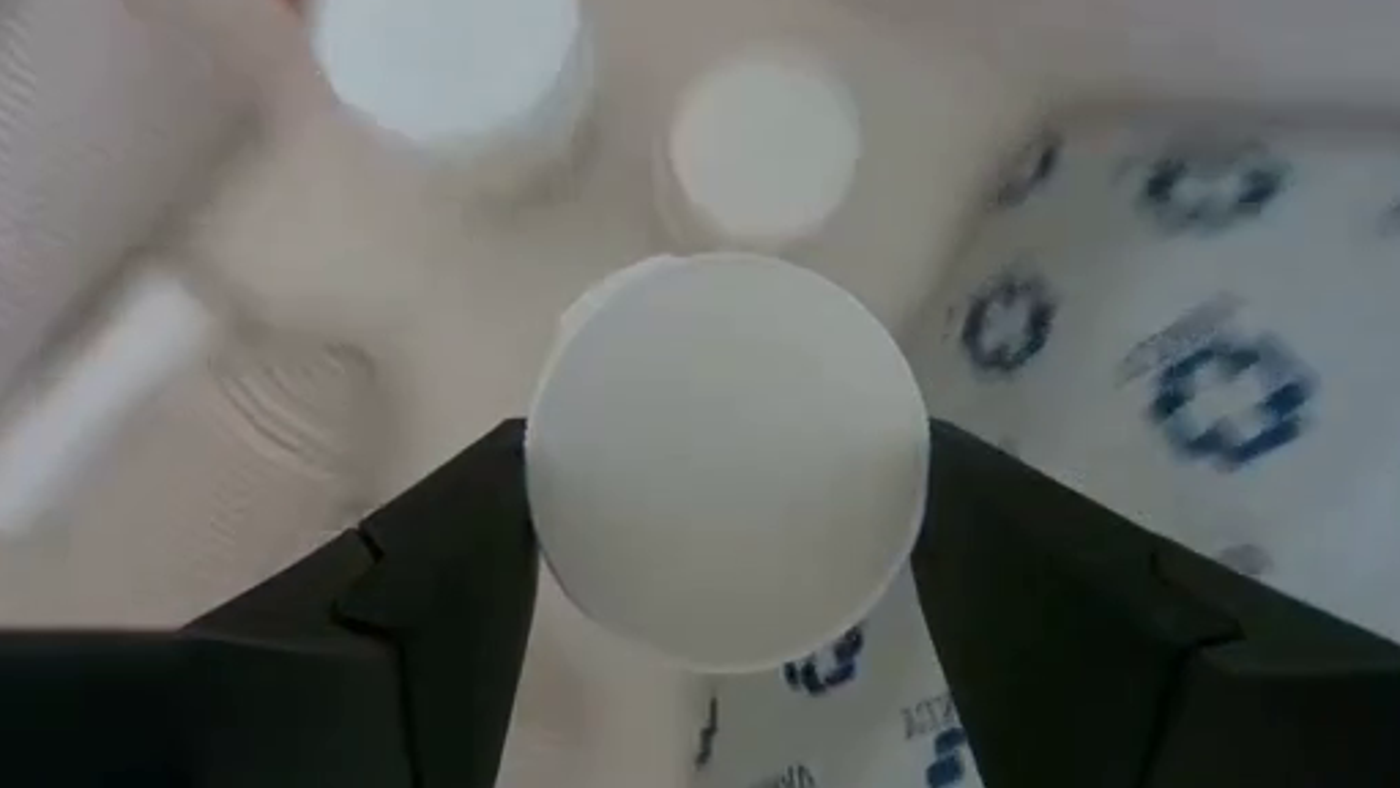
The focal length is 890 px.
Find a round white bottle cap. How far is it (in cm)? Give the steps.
Position in the image: (764, 132)
Edges: (670, 143), (858, 157)
Size in pixels = √((858 − 670)² + (157 − 143)²) = 189 px
Real size ≈ 3.6 cm
Depth = focal length × real size / size in pixels = 890 × 3.6 / 189 = 17.0 cm
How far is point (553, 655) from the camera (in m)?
0.239
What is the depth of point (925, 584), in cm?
9.6
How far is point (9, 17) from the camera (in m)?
0.198
